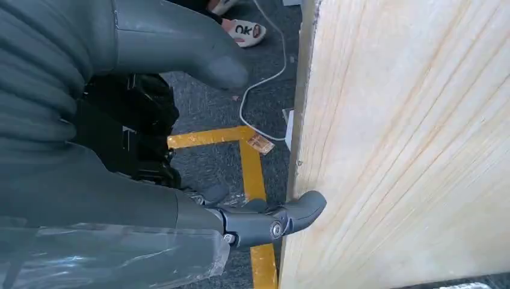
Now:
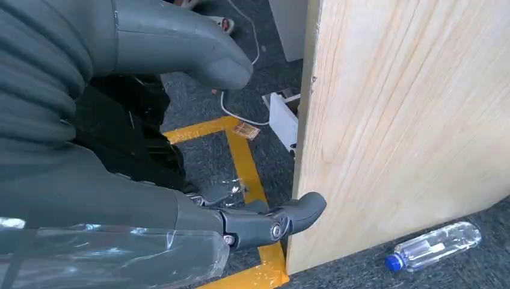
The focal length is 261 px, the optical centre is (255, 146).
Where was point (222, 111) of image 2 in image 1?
[239, 120]
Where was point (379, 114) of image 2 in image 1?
[382, 194]
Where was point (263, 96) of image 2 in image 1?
[283, 109]
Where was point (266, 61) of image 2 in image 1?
[292, 72]
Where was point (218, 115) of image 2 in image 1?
[235, 124]
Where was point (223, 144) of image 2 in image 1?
[235, 154]
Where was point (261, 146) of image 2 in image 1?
[273, 163]
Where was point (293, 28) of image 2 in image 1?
hidden
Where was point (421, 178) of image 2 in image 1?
[433, 245]
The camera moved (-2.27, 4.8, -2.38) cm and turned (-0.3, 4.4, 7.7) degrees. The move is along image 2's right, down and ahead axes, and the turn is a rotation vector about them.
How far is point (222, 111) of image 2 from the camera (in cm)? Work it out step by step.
In image 1: (239, 120)
Lens distortion: small
With the camera's turn undone = (239, 120) rotated by (0.3, -4.4, -7.7) degrees = (215, 122)
Disparity in y = 122 - 111 = 11 px
Pixels from centre = 122 - 146 = -24 px
Depth = (focal length * move down - pixels from centre * move ahead) / disparity = (261 * 4.8 - (-24) * (-2.38)) / 11 = (1252.8 - 57.12) / 11 = 1195.68 / 11 = 108.7 cm
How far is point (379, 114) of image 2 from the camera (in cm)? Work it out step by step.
In image 1: (382, 194)
Lens distortion: small
With the camera's turn undone = (382, 194) rotated by (0.3, -4.4, -7.7) degrees = (363, 175)
Disparity in y = 175 - 114 = 61 px
Pixels from centre = 175 - 146 = 29 px
Depth = (focal length * move down - pixels from centre * move ahead) / disparity = (261 * 4.8 - 29 * (-2.38)) / 61 = (1252.8 - (-69.02)) / 61 = 1321.82 / 61 = 21.7 cm
